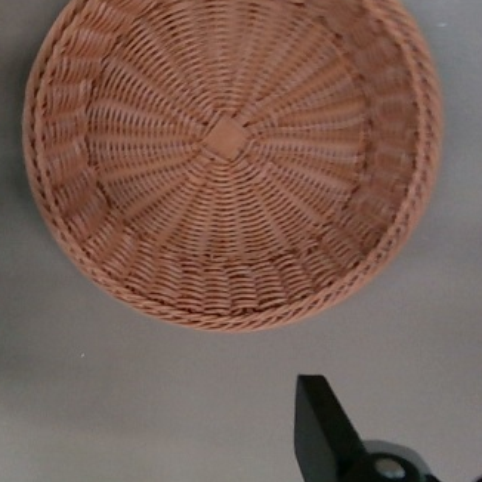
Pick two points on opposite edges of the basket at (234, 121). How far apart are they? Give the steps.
Actual span ≈ 28.9 cm
Opposite edges: (25, 104), (438, 150)
Apparent span = √((438 - 25)² + (150 - 104)²) = 416 px
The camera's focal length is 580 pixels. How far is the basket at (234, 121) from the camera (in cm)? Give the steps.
Depth = focal length · actual span / apparent span = 580 · 28.9 / 416 = 40.3 cm
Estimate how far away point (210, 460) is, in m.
0.566
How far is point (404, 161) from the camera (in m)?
0.408
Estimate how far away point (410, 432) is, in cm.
53.6
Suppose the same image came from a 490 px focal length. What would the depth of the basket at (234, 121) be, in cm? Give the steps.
Depth = focal length · actual span / apparent span = 490 · 28.9 / 416 = 34.0 cm
